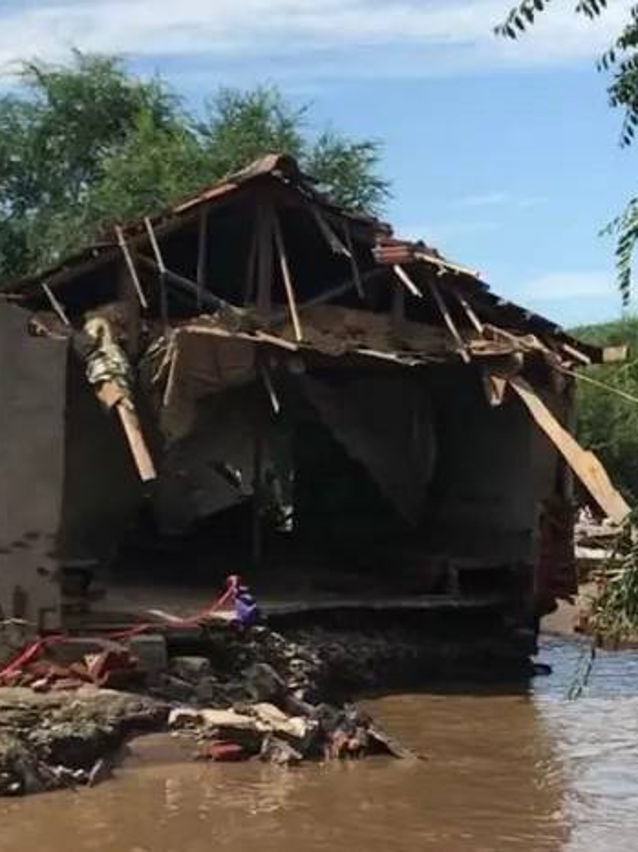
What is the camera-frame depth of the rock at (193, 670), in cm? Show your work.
Opposite edges: (171, 670), (211, 670)
Actual span parallel to the image plane ≈ 35.4 cm
Span in pixels = 211 - 171 = 40 px
Focal length ≈ 1570 px
Distance from the camera = focal length * actual span / span in pixels = 1570 * 35.4 / 40 = 1389.5 cm
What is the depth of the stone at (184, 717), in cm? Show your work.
Opposite edges: (167, 719), (200, 715)
Actual span parallel to the image plane ≈ 26.6 cm
Span in pixels = sqrt((200 - 167)^2 + (719 - 715)^2) = 33 px
Distance from the camera = focal length * actual span / span in pixels = 1570 * 26.6 / 33 = 1265.5 cm
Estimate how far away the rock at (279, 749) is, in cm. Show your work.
Opposite edges: (261, 746), (301, 760)
Actual span parallel to the image plane ≈ 33.3 cm
Span in pixels = sqrt((301 - 261)^2 + (760 - 746)^2) = 42 px
Distance from the camera = focal length * actual span / span in pixels = 1570 * 33.3 / 42 = 1244.8 cm
